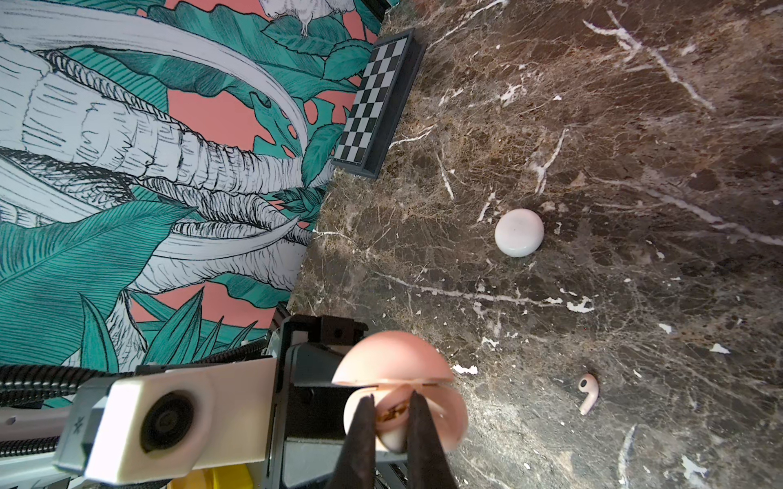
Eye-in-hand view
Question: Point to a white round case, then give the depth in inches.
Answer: <518, 231>, 11.5 inches

